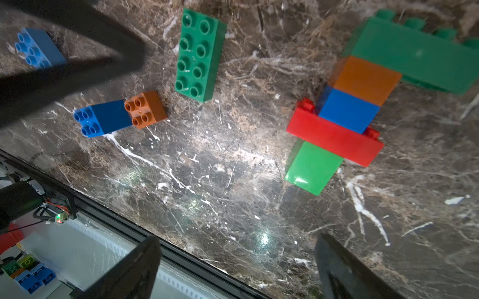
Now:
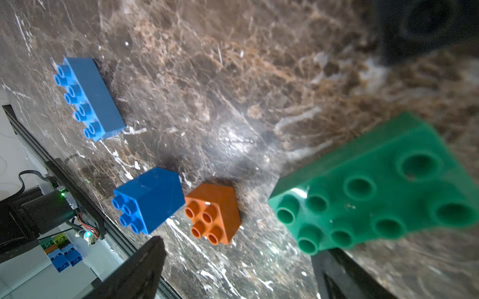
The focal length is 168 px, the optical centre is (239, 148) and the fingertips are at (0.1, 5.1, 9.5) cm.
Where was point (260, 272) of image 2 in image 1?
[188, 151]
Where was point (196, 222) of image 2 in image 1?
[135, 116]
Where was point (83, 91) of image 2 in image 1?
[41, 52]
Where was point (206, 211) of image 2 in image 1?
[137, 99]
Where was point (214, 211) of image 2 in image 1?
[142, 99]
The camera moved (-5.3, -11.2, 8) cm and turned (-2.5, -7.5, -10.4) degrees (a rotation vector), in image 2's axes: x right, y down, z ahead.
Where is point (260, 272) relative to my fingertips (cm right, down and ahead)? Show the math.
Match in image 1: (188, 151)
Lens distortion: small
With the camera's turn undone = (188, 151) rotated by (2.5, 7.5, 10.4) degrees = (212, 137)
Parallax in y = 137 - 272 = -135 px
Pixels from centre = 137 - 148 = -11 px
Depth = (focal length × move down - pixels from centre × move ahead) / parallax = (168 × (-11.2) - (-11) × 8) / (-135) = (-1881.6 - (-88)) / (-135) = -1793.6 / (-135) = 13.3 cm
Right of the camera ≈ 1.7 cm
Down from the camera ≈ 9.2 cm
From the fingertips = (right, down, depth) - fingertips = (1.7, 9.2, 13.3) - (0.1, 5.1, 9.5) = (1.6, 4.1, 3.8) cm
If I closed now, would that point be between the fingertips? no
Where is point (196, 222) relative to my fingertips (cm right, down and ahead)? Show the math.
Match in image 1: (135, 116)
Lens distortion: small
With the camera's turn undone = (135, 116) rotated by (2.5, 7.5, 10.4) degrees = (170, 95)
Parallax in y = 95 - 222 = -127 px
Pixels from centre = 95 - 148 = -53 px
Depth = (focal length × move down - pixels from centre × move ahead) / parallax = (168 × (-11.2) - (-53) × 8) / (-127) = (-1881.6 - (-424)) / (-127) = -1457.6 / (-127) = 11.5 cm
Right of the camera ≈ -3.0 cm
Down from the camera ≈ 4.7 cm
From the fingertips = (right, down, depth) - fingertips = (-3.0, 4.7, 11.5) - (0.1, 5.1, 9.5) = (-3.1, -0.4, 2.0) cm
If I closed now, would that point be between the fingertips? no
